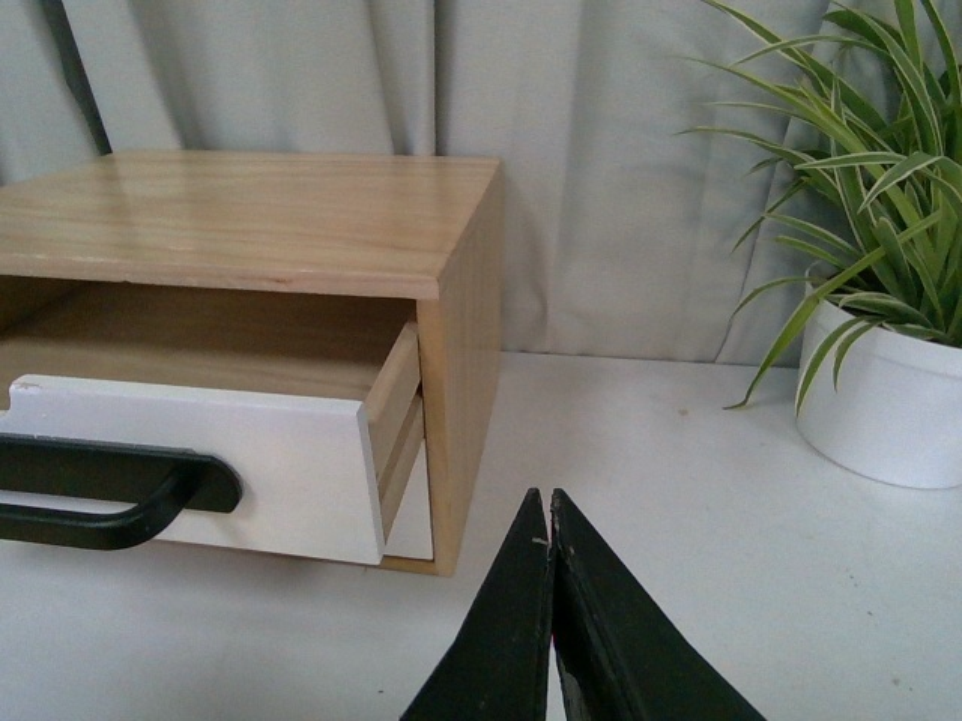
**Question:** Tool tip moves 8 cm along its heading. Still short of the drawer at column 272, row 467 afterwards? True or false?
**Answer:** True.

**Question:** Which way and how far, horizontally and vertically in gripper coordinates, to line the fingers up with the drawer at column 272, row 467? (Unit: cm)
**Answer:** Left by 8.8 cm, down by 7.7 cm.

